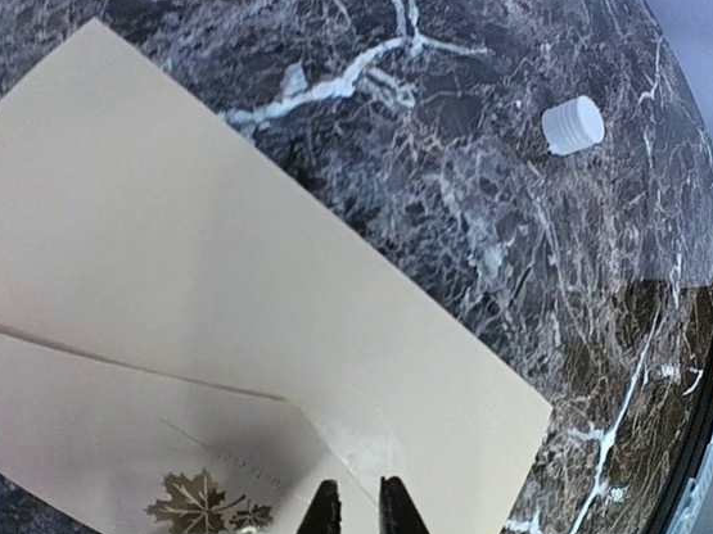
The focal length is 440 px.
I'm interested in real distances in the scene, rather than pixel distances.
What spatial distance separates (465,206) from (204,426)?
4.50 inches

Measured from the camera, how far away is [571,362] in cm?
18.3

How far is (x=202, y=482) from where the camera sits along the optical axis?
0.10 meters

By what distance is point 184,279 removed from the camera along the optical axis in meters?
0.10

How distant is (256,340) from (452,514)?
0.317 ft

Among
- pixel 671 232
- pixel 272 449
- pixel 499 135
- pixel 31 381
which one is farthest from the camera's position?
pixel 671 232

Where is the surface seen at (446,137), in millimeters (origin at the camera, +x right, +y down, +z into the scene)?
(33, -48, 157)

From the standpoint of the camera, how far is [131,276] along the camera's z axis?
0.10 meters

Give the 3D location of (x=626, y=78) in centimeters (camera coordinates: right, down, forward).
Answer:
(19.7, -13.6, 26.0)

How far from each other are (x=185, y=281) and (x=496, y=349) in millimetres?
113

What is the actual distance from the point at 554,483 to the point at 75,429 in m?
0.19

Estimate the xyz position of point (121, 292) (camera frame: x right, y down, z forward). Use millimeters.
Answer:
(-57, 6, 97)

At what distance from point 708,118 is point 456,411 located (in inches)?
19.37

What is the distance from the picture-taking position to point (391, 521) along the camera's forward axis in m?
0.07

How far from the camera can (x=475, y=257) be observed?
6.20 inches

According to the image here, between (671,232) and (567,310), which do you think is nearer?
(567,310)

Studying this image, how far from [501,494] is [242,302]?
0.13 m

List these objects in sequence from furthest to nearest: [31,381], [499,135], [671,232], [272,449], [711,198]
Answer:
[711,198], [671,232], [499,135], [272,449], [31,381]

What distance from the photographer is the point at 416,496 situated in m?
0.13

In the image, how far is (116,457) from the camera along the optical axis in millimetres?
91

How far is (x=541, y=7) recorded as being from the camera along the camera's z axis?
21.2 centimetres

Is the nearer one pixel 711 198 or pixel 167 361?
pixel 167 361

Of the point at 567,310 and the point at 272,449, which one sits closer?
the point at 272,449
